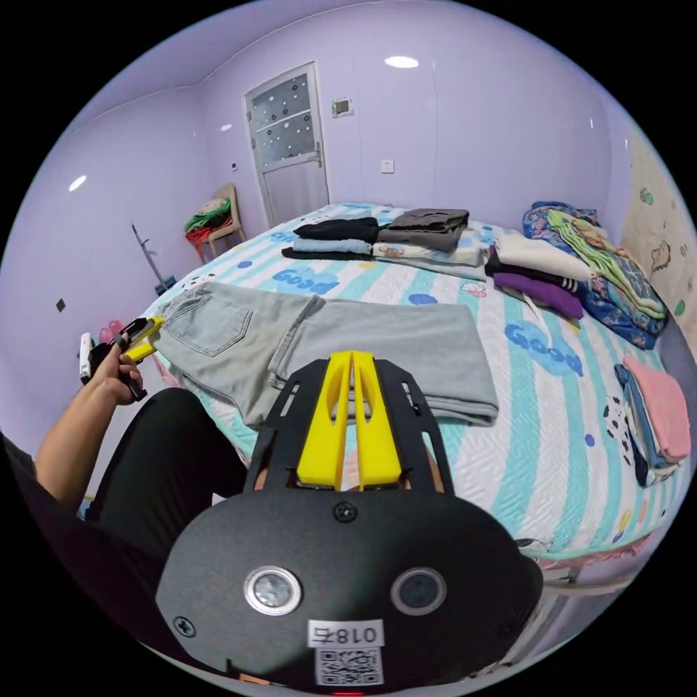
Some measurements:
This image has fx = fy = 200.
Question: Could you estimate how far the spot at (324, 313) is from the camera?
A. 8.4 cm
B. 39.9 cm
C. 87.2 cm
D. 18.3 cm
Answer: B

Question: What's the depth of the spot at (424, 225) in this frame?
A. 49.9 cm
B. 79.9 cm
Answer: A

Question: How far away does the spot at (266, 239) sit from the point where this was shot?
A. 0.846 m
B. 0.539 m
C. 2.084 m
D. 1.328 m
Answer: A

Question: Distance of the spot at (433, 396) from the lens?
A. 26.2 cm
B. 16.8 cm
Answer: A

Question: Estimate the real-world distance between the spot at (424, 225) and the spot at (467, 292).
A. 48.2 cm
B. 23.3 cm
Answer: B

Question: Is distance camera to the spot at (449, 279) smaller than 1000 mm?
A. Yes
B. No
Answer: A

